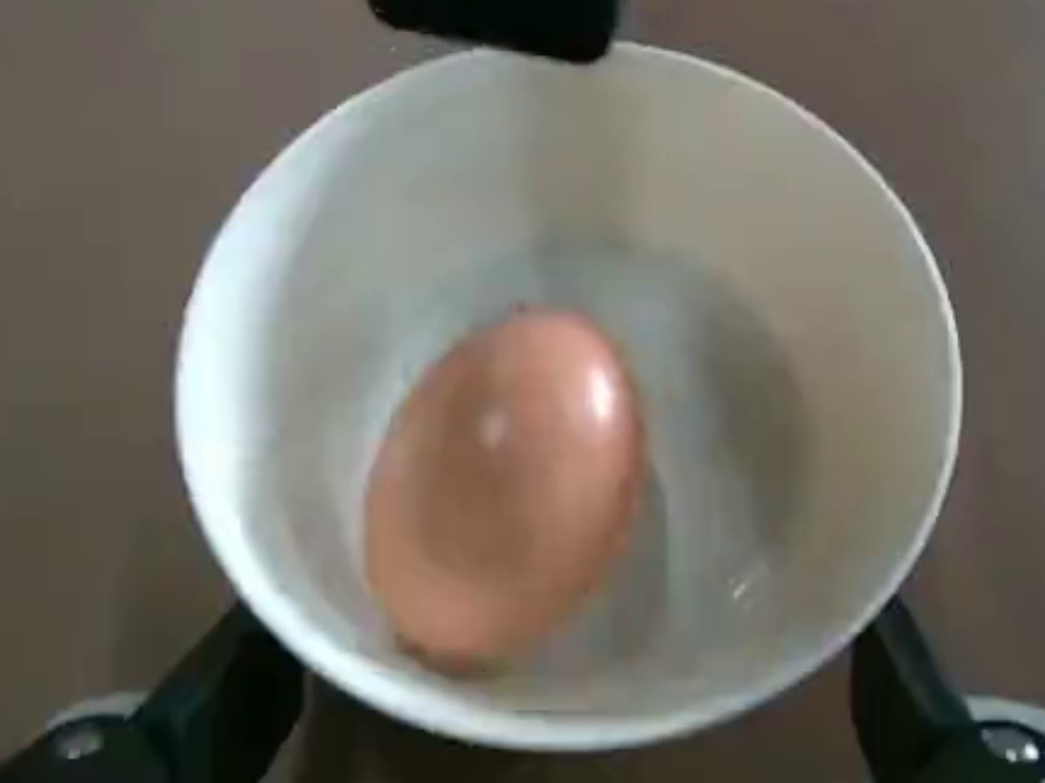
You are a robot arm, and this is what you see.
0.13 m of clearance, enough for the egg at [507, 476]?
Yep

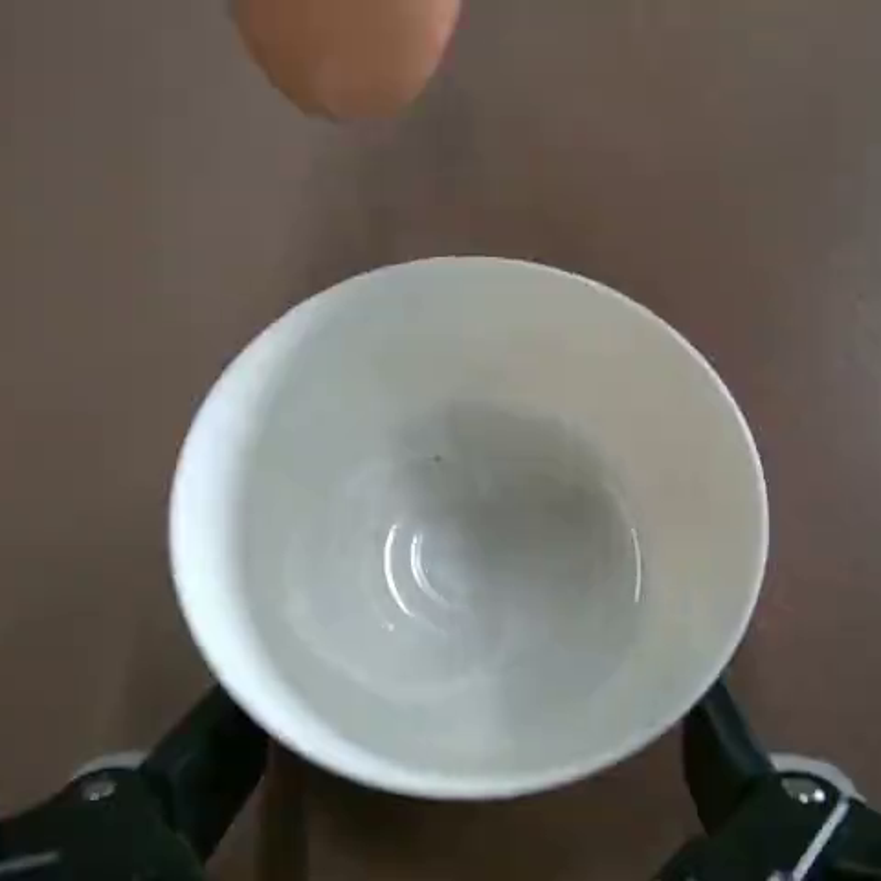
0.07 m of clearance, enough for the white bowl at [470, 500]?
Nope

